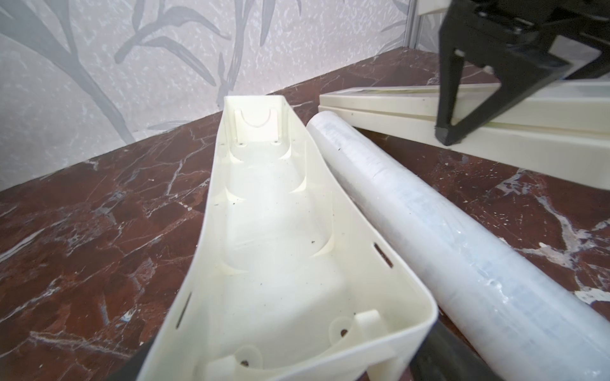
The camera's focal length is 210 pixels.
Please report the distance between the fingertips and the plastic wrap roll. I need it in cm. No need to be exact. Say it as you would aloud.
Twelve centimetres
